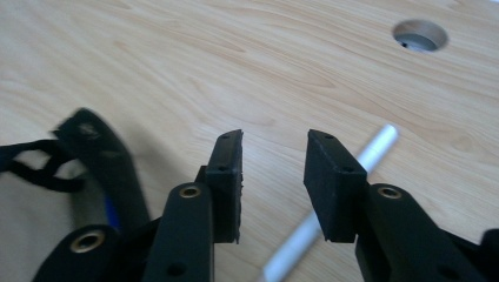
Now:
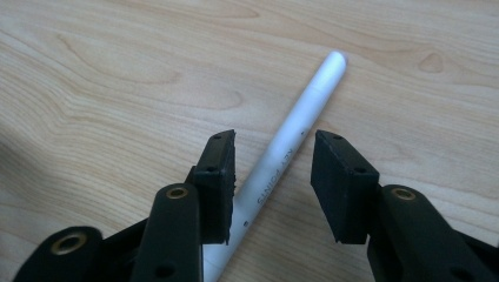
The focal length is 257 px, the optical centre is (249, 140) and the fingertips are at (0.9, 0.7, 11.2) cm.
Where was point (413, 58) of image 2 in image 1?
[449, 137]
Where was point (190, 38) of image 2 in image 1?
[283, 95]
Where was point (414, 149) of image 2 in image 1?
[441, 204]
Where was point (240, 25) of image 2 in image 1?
[321, 92]
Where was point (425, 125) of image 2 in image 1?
[451, 188]
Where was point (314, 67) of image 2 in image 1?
[373, 132]
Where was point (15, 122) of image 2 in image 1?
[161, 135]
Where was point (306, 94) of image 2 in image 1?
[365, 151]
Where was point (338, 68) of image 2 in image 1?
[391, 136]
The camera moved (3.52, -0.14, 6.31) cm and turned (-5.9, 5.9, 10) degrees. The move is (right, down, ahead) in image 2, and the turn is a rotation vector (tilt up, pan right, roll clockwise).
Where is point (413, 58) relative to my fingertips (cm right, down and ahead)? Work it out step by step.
Same point in image 1: (449, 137)
Lens distortion: small
With the camera's turn undone = (449, 137) rotated by (5.9, -5.9, -10) degrees = (406, 81)
Parallax in y = 81 - 58 = 23 px
Pixels from centre = 81 - 140 = -59 px
Depth = (focal length * move down - pixels from centre * move ahead) / parallax = (257 * (-0.14) - (-59) * 6.31) / 23 = (-35.98 - (-372.29)) / 23 = 336.31 / 23 = 14.6 cm
Right of the camera ~ 9.5 cm
Down from the camera ~ -4.8 cm
Offset = (right, down, depth) - fingertips = (9.5, -4.8, 14.6) - (0.9, 0.7, 11.2) = (8.6, -5.5, 3.4) cm
If I closed now, would that point be between the fingertips? no
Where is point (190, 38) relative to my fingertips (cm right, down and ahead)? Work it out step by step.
Same point in image 1: (283, 95)
Lens distortion: small
With the camera's turn undone = (283, 95) rotated by (5.9, -5.9, -10) degrees = (246, 65)
Parallax in x = 246 - 190 = 56 px
Pixels from centre = 246 - 249 = -3 px
Depth = (focal length * move right - pixels from centre * move ahead) / parallax = (257 * 3.52 - (-3) * 6.31) / 56 = (904.64 - (-18.93)) / 56 = 923.57 / 56 = 16.5 cm
Right of the camera = (x - centre x) * depth / focal length = (190 - 249) * 16.5 / 257 = -3.8 cm
Down from the camera = (y - centre y) * depth / focal length = (38 - 140) * 16.5 / 257 = -6.5 cm
Offset = (right, down, depth) - fingertips = (-3.8, -6.5, 16.5) - (0.9, 0.7, 11.2) = (-4.7, -7.2, 5.3) cm
If I closed now, would that point be between the fingertips? no
